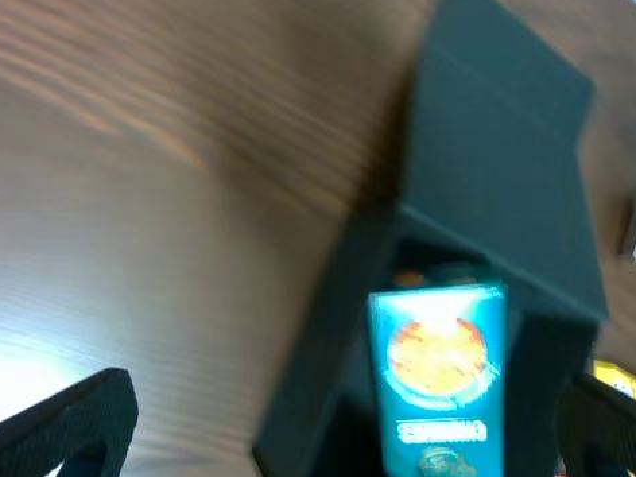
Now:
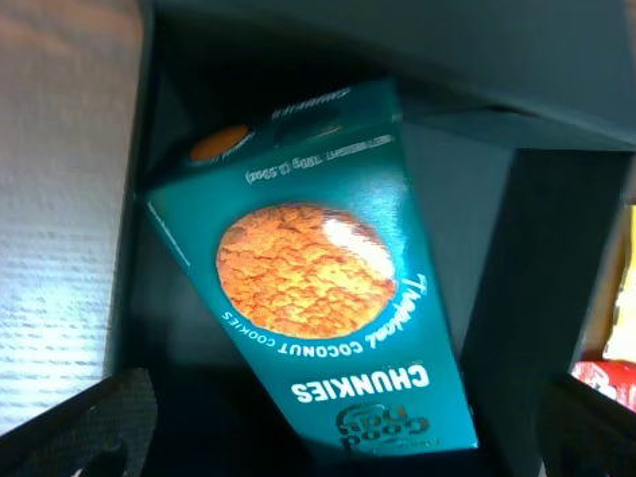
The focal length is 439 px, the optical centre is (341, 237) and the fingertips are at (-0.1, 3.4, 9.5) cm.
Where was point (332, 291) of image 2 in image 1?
[450, 366]
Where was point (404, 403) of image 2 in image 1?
[466, 452]
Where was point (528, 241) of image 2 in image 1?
[532, 371]
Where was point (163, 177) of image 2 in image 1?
[385, 288]
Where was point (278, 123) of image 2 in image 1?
[441, 274]
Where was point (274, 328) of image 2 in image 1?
[409, 384]
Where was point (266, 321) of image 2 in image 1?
[406, 379]
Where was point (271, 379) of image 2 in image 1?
[386, 422]
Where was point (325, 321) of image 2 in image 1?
[440, 384]
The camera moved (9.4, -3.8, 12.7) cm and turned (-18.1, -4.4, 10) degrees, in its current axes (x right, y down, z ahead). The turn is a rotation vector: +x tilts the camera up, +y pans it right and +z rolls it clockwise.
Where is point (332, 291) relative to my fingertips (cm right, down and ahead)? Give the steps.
Same point in image 1: (450, 366)
Lens distortion: small
With the camera's turn undone = (450, 366) rotated by (18.1, 4.4, -10) degrees = (491, 202)
Disparity in x = 491 − 332 = 159 px
Pixels from centre = 491 − 341 = 150 px
Depth = (focal length × move right − pixels from centre × move ahead) / disparity = (439 × 9.4 − 150 × 12.7) / 159 = (4126.6 − 1905) / 159 = 2221.6 / 159 = 14.0 cm
Right of the camera = (x − centre x) × depth / focal length = (332 − 341) × 14.0 / 439 = -0.3 cm
Down from the camera = (y − centre y) × depth / focal length = (291 − 237) × 14.0 / 439 = 1.7 cm
Offset = (right, down, depth) − fingertips = (-0.3, 1.7, 14.0) − (-0.1, 3.4, 9.5) = (-0.2, -1.7, 4.5) cm
Between the fingers? no
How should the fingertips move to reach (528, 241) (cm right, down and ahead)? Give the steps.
Same point in image 1: (532, 371)
Lens distortion: small
With the camera's turn undone = (532, 371) rotated by (18.1, 4.4, -10) degrees = (575, 193)
Disparity in y = 193 − 241 = -48 px
Pixels from centre = 193 − 237 = -44 px
Depth = (focal length × move down − pixels from centre × move ahead) / disparity = (439 × (-3.8) − (-44) × 12.7) / (-48) = (-1668.2 − (-558.8)) / (-48) = -1109.4 / (-48) = 23.1 cm
Right of the camera = (x − centre x) × depth / focal length = (528 − 341) × 23.1 / 439 = 9.8 cm
Down from the camera = (y − centre y) × depth / focal length = (241 − 237) × 23.1 / 439 = 0.2 cm
Offset = (right, down, depth) − fingertips = (9.8, 0.2, 23.1) − (-0.1, 3.4, 9.5) = (9.9, -3.2, 13.6) cm
Between the fingers? no
